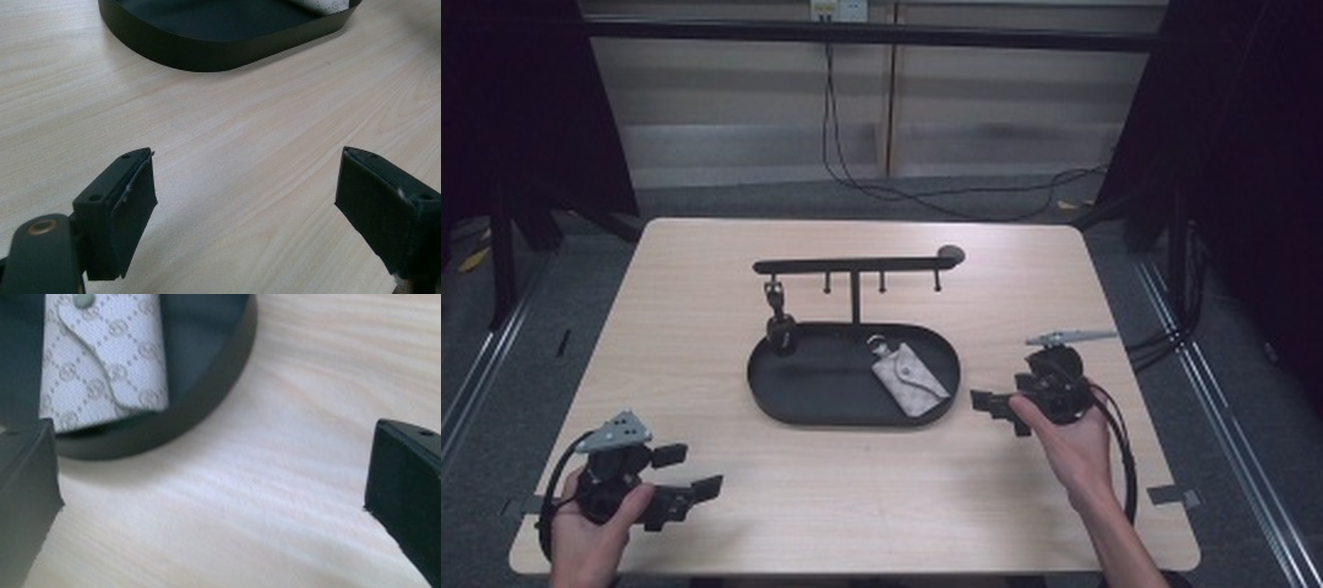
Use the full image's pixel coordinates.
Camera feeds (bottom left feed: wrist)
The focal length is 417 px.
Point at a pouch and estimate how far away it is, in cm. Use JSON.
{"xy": [105, 331], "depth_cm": 18.8}
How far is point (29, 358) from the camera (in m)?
0.231
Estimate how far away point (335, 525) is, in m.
0.158
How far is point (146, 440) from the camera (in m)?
0.180
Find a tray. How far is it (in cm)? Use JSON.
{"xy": [230, 367], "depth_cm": 17.9}
